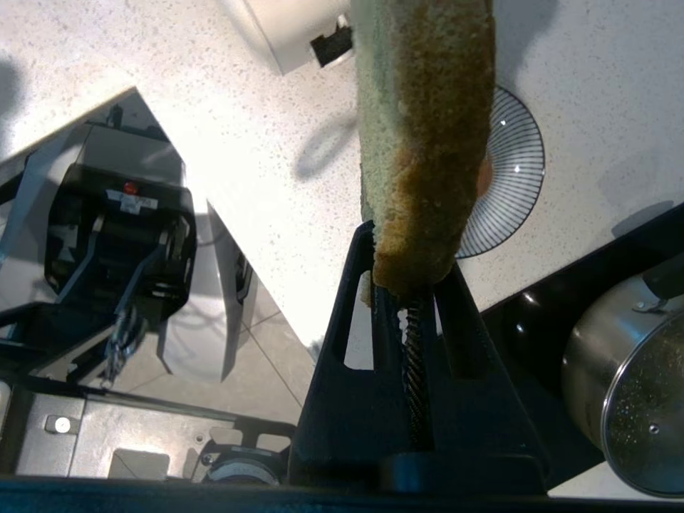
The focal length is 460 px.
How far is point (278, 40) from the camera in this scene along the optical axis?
29.9 centimetres

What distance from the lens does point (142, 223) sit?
3.642 ft

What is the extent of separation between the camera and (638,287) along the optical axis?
49.8cm

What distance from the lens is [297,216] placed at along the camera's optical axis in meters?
0.49

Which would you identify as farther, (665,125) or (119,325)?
(119,325)

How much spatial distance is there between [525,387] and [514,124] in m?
0.33

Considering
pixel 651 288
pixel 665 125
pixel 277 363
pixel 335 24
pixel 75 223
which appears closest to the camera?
pixel 335 24

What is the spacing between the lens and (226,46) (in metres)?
0.42

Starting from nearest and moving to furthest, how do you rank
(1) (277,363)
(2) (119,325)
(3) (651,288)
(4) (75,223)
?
(3) (651,288)
(2) (119,325)
(4) (75,223)
(1) (277,363)

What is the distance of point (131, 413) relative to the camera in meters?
0.46

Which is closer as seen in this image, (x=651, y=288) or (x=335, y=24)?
(x=335, y=24)

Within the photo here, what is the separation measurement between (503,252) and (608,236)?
132 mm

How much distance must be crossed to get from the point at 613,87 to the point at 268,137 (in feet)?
1.22

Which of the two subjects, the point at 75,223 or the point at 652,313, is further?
the point at 75,223

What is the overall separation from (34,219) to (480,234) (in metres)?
1.05

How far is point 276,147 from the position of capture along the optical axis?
0.45 m

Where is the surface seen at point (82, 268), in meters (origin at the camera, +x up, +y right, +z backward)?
(-0.028, -0.563, -1.016)

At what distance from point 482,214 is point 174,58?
34.2 centimetres

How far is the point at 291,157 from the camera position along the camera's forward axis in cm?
45.9

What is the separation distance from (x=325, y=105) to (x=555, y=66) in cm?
24.6

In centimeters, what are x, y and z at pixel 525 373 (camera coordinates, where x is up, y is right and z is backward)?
(-15.0, 23.4, -58.1)

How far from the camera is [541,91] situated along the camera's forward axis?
0.48 meters

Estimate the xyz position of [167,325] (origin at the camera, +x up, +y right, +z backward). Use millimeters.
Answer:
(-181, -451, -1208)
